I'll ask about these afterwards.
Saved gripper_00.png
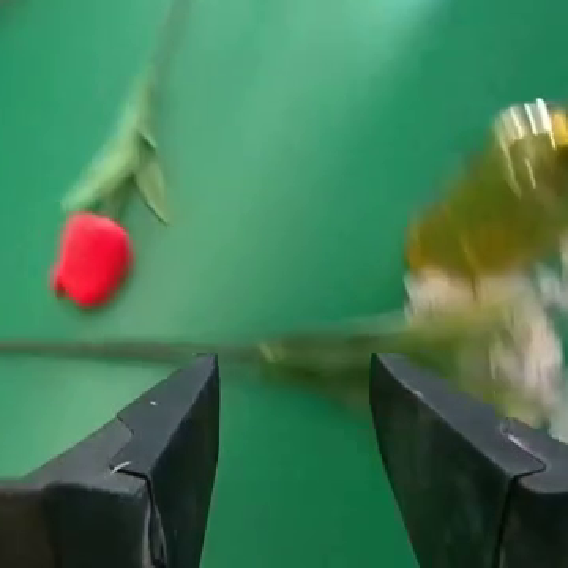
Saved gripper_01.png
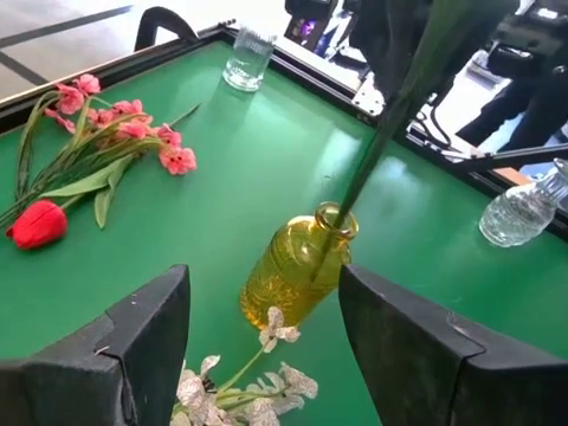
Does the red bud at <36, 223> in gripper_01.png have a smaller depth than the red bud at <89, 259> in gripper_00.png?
no
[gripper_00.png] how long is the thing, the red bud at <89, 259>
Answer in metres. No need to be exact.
0.05 meters
